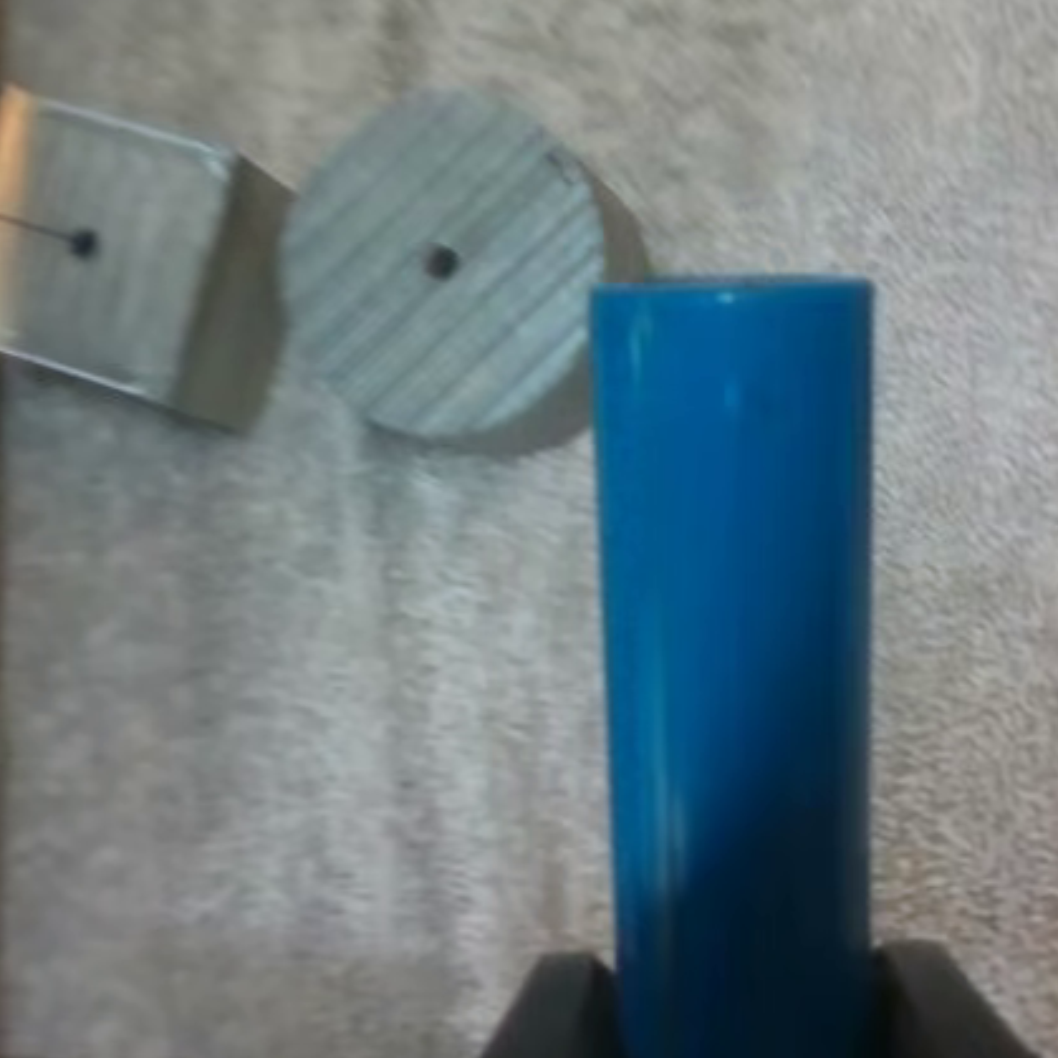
Identify the one closer to the camera: the square metal block at pixel 119,243 or the cylinder at pixel 731,382.
the cylinder
Edge to edge, how wide is the round ribbed disc at pixel 445,238 in cm?
4.8 cm
